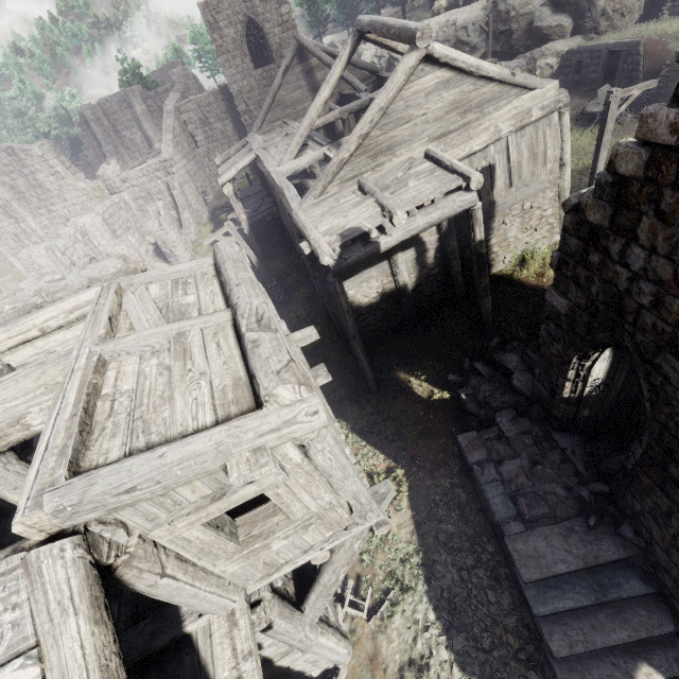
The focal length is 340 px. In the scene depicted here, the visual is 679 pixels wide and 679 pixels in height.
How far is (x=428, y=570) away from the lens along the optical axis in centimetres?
853

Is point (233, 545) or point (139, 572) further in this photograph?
point (233, 545)

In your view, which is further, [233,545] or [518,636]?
[518,636]

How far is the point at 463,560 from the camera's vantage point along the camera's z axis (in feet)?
27.6

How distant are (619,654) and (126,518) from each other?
356 inches

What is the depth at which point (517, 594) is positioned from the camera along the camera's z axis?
767 cm

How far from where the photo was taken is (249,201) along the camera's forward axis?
71.3ft

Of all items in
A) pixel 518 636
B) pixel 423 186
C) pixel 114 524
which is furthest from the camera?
pixel 423 186

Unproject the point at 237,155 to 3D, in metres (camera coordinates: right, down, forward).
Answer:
(-5.70, -10.25, 18.91)

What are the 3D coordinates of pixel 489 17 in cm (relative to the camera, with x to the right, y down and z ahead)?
(1070, -2296, 2420)

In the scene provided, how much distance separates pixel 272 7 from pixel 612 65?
23.3m

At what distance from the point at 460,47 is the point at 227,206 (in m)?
26.5

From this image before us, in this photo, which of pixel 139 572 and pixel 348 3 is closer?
pixel 139 572

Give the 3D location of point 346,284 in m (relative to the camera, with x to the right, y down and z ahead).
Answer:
(0.25, -1.95, 12.12)

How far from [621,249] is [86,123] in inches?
1713

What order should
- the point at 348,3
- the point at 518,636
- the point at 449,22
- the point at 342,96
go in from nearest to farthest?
the point at 518,636 < the point at 342,96 < the point at 449,22 < the point at 348,3

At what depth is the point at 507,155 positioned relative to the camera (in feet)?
37.0

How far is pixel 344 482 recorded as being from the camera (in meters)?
4.16

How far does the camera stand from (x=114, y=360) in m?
4.46

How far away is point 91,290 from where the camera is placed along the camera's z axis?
607cm

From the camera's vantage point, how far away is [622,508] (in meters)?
6.94

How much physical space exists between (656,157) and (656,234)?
0.95 meters

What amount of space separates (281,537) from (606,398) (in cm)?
755
